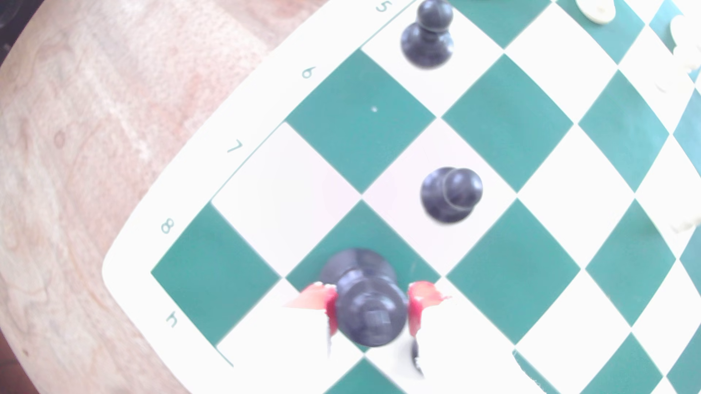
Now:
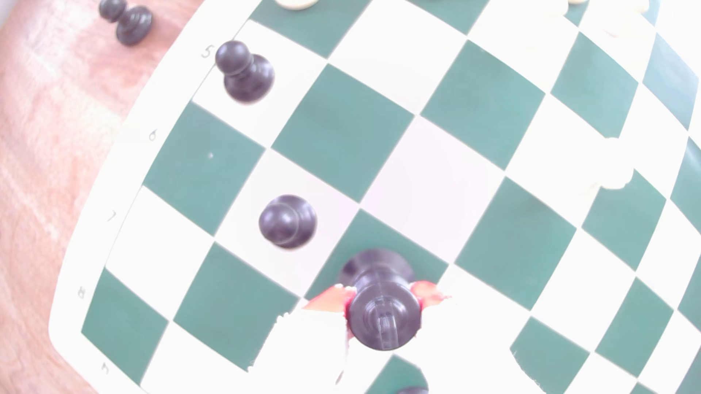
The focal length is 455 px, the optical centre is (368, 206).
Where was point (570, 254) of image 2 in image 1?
[665, 279]
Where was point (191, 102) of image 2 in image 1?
[359, 50]
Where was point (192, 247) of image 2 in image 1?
[335, 198]
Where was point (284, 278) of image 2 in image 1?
[428, 252]
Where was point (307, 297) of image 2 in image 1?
[446, 275]
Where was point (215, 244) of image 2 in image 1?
[361, 202]
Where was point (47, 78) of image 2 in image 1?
out of view
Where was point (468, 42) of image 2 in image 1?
[618, 71]
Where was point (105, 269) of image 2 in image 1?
[210, 204]
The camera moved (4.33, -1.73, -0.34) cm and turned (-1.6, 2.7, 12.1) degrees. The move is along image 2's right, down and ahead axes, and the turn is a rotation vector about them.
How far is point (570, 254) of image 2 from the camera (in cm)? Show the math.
Same point in image 1: (665, 279)
Lens distortion: too large to triangulate
Depth ≈ 15.2 cm
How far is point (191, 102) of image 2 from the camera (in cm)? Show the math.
Same point in image 1: (359, 50)
Lens distortion: too large to triangulate
Depth ≈ 15.0 cm
